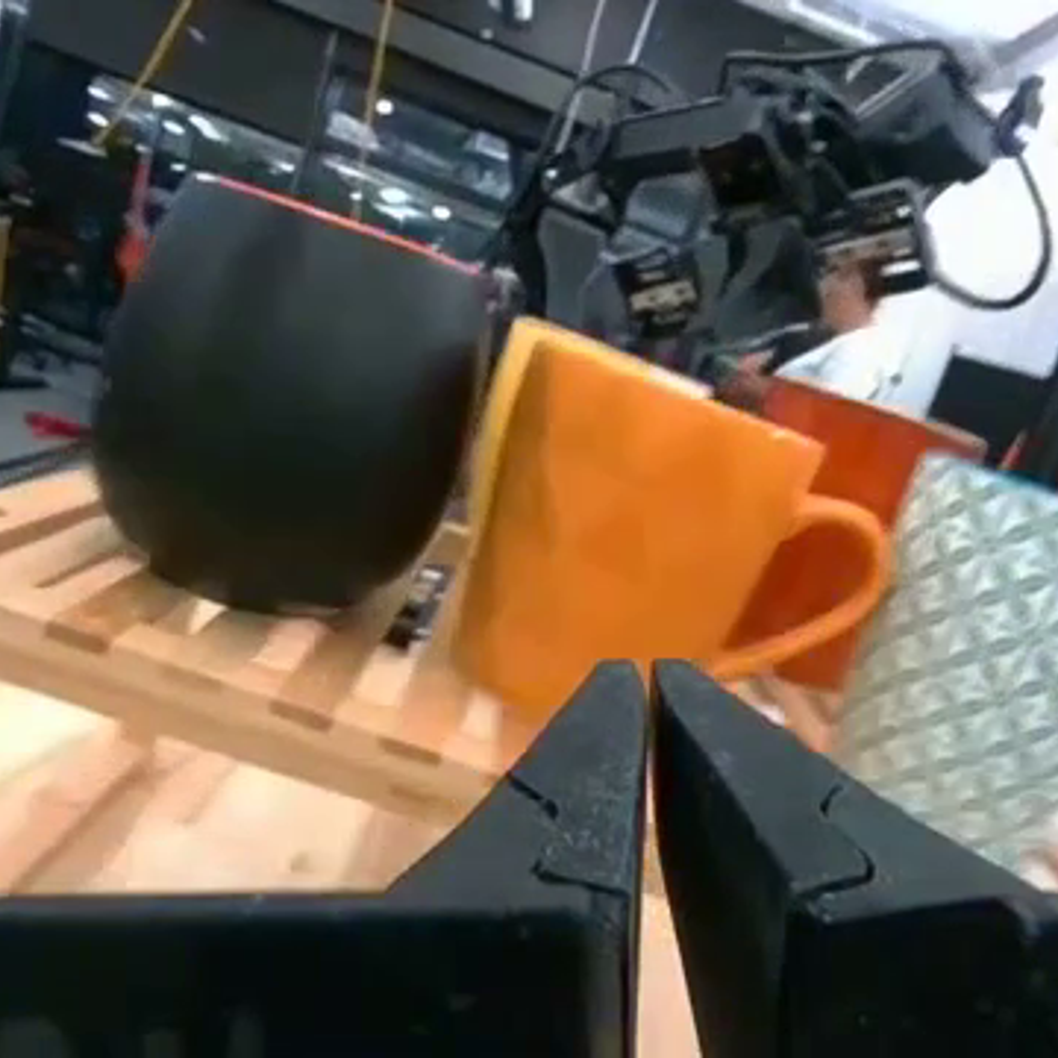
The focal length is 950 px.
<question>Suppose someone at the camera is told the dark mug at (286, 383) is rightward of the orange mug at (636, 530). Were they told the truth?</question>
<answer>No</answer>
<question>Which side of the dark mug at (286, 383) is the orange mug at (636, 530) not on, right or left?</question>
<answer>Left</answer>
